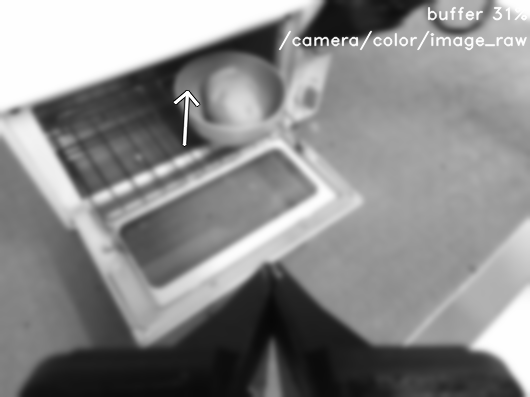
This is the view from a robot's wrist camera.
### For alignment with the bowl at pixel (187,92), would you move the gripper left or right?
left

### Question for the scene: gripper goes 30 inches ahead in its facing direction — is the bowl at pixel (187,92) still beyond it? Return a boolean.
False

